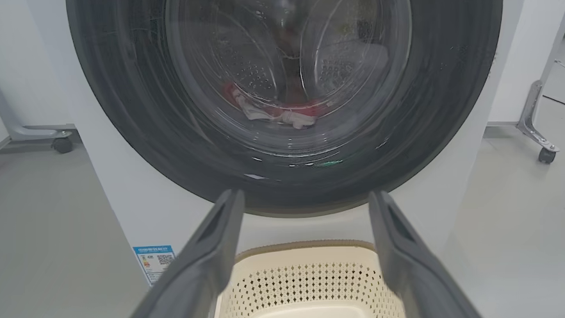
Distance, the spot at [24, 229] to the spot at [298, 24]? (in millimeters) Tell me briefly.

A string stretched from the spot at [24, 229] to the spot at [298, 24] would measure 847mm.

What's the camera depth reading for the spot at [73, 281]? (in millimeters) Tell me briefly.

The camera is separated from the spot at [73, 281] by 660mm.

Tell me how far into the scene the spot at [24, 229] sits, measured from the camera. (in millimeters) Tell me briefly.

The spot at [24, 229] appears at a camera distance of 809mm.

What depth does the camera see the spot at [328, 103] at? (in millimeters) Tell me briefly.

The depth of the spot at [328, 103] is 486mm.

